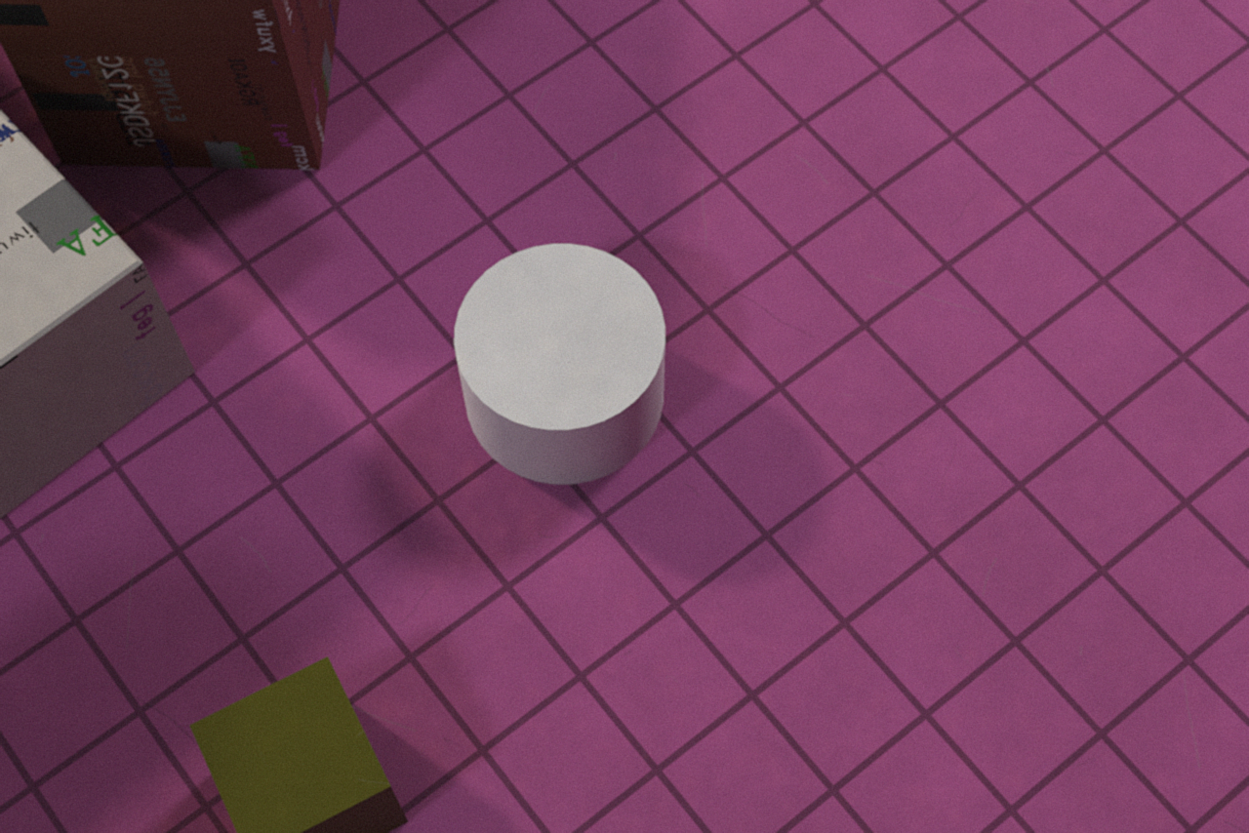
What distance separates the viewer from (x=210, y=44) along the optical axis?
16.15 inches

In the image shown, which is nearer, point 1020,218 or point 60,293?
point 60,293

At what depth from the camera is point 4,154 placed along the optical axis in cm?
39.7

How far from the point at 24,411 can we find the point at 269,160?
95 millimetres

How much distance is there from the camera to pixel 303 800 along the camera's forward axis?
1.172ft

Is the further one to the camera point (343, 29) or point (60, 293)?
point (343, 29)

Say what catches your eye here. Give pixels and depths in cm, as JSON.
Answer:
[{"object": "cube", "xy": [298, 760], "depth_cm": 36.1}]

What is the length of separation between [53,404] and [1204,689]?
0.257 m

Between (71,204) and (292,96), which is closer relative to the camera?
(71,204)

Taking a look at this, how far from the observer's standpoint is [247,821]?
355 millimetres

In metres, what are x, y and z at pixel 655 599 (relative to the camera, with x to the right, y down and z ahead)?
(0.007, 0.041, 0.407)

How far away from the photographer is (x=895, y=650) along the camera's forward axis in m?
0.401

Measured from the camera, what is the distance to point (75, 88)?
0.427m

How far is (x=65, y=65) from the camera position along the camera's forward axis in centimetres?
41.9

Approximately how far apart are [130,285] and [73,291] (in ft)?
0.039

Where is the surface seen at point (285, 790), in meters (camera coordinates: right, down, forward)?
(-0.066, 0.073, 0.358)

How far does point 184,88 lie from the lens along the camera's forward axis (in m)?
0.426

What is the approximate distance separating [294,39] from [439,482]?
107 millimetres
